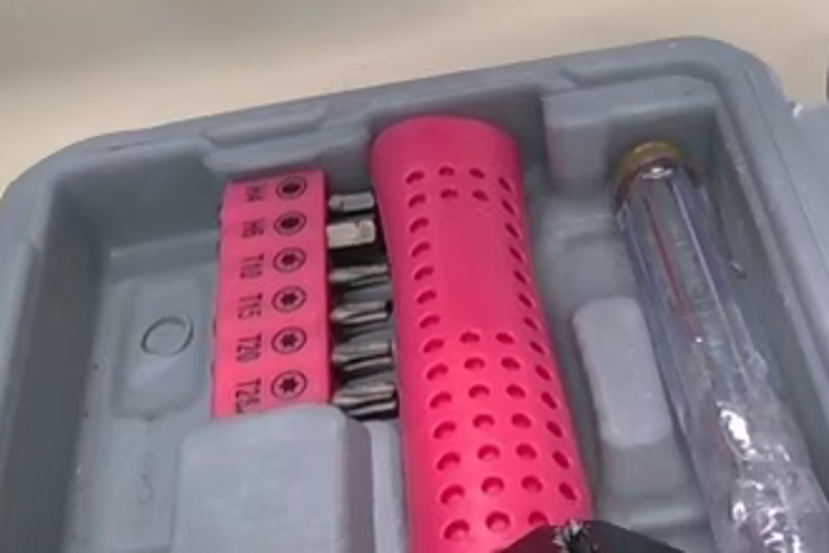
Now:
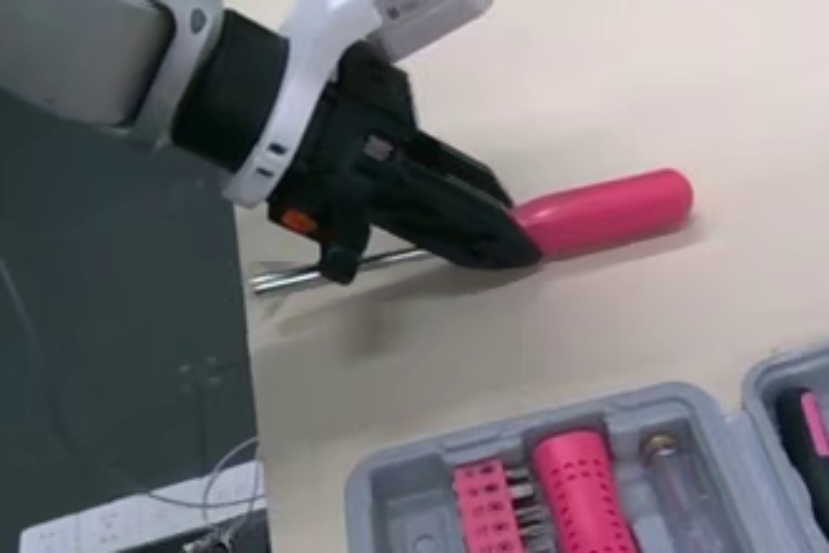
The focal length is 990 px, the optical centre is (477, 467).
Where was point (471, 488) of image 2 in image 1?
[249, 221]
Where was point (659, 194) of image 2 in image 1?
out of view
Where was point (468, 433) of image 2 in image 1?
[264, 115]
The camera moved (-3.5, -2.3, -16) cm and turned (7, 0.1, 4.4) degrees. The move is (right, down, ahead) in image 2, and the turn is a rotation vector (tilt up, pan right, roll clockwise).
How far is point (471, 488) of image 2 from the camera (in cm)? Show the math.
Same point in image 1: (249, 221)
Lens distortion: small
With the camera's turn undone = (249, 221) rotated by (-7, -0.1, -4.4) degrees = (239, 364)
Shift in x = 239 - 471 = -232 px
Pixels from centre = 239 - 477 = -238 px
Depth = (focal length × move right - pixels from centre × move ahead) / shift = (990 × (-3.5) - (-238) × (-16)) / (-232) = (-3465 - 3808) / (-232) = -7273 / (-232) = 31.3 cm
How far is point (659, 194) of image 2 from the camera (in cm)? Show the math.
Same point in image 1: out of view, so can't triangulate
Depth by eye ≈ 38.8 cm
